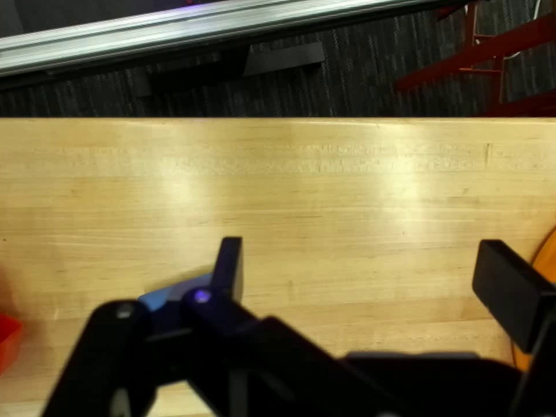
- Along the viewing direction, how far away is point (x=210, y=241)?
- It's about 0.407 metres away.
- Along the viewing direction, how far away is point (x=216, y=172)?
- It's about 0.402 metres away.
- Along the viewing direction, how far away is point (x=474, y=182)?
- It's about 0.431 metres away.
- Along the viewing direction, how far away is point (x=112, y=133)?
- It's about 0.390 metres away.
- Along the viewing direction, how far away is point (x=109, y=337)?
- It's about 0.097 metres away.
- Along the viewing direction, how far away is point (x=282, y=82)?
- It's about 1.254 metres away.
